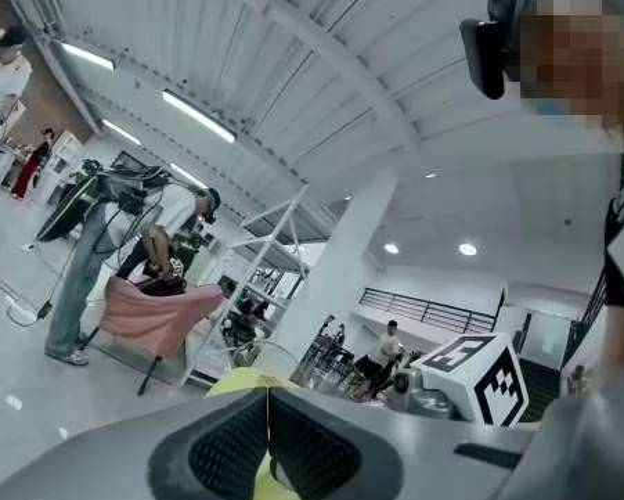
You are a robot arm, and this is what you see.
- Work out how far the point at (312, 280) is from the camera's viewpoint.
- approximately 1.70 m
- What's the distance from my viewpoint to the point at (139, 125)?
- approximately 3.48 m
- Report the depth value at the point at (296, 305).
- approximately 1.62 m
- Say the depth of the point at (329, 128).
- approximately 2.26 m
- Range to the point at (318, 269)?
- approximately 1.74 m
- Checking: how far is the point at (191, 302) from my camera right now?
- approximately 1.05 m
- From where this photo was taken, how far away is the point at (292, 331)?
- approximately 1.54 m
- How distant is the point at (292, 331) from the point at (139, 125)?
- approximately 5.44 m
